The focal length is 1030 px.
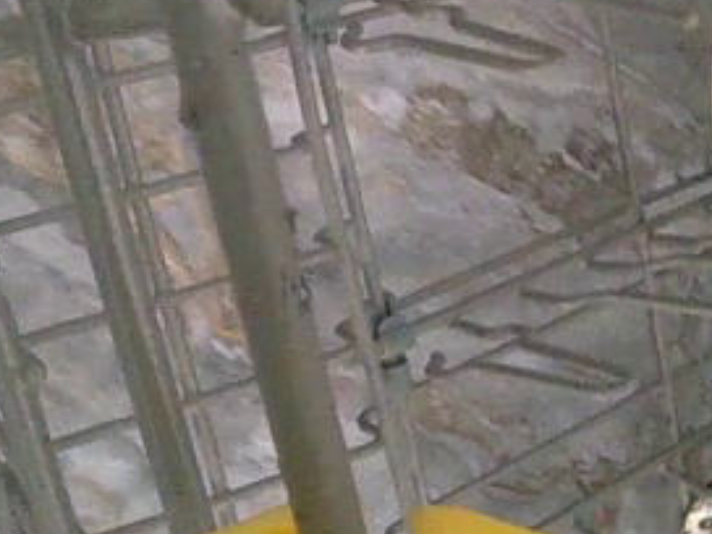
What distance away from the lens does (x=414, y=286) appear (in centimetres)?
36.2

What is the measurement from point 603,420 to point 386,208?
0.129 meters

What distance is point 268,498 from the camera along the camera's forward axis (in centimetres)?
34.4

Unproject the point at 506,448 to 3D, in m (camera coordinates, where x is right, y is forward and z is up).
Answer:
(0.056, 0.390, -0.067)

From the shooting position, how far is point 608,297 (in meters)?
0.399

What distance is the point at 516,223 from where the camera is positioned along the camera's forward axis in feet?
1.247

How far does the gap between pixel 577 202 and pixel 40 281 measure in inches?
7.93

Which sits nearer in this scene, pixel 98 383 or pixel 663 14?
pixel 98 383

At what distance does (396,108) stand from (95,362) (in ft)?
0.423

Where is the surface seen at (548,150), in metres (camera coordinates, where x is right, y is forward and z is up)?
(0.072, 0.383, 0.044)

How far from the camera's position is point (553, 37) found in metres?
0.379

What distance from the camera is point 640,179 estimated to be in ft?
1.336

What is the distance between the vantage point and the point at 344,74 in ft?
1.109

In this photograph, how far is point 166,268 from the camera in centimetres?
31.7

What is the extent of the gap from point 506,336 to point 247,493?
0.374 ft

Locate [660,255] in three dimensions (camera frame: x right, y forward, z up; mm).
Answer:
(122, 411, 5)

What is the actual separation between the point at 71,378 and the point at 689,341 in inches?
10.03

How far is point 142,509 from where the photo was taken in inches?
12.74

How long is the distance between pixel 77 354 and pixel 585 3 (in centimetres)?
22.5
